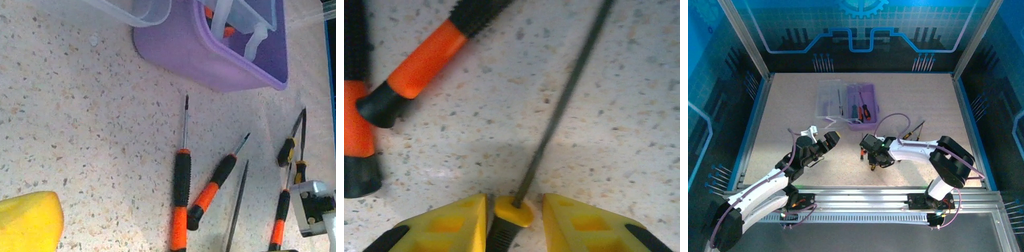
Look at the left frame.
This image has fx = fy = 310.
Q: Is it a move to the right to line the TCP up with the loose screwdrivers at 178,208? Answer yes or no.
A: No.
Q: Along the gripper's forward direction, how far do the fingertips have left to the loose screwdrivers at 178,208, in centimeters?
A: 11.2cm.
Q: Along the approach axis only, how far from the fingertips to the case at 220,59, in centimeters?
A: 15.0cm.
